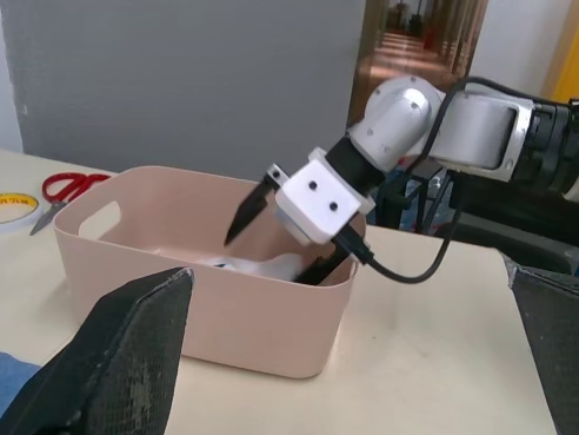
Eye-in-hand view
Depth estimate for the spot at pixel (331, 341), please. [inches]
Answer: 14.1 in.
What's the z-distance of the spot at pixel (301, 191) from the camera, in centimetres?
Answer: 32.9 cm.
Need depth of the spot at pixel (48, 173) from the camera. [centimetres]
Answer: 69.8 cm.
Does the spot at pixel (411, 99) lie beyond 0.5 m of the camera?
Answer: No.
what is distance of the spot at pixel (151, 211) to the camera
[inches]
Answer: 18.9 in.
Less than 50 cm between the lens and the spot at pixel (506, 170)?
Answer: Yes.
